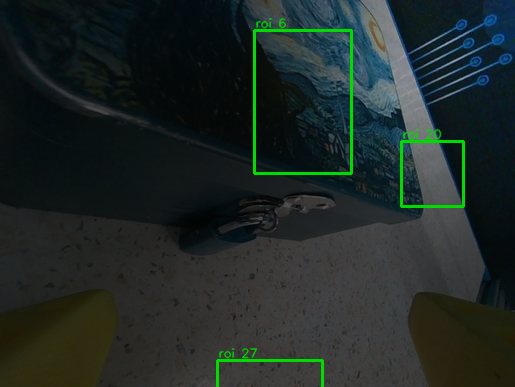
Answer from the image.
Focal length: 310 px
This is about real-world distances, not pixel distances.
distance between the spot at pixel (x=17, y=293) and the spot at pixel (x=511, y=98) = 713 mm.
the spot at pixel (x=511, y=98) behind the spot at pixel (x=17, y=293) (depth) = 447 mm.
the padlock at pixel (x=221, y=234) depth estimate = 120 mm.
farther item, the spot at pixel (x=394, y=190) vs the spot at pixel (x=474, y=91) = The spot at pixel (x=474, y=91).
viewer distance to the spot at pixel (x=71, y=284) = 106 mm.
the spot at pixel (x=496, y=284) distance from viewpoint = 580 mm.
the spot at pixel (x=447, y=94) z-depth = 603 mm.
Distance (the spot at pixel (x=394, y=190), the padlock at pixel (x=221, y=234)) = 77 mm.
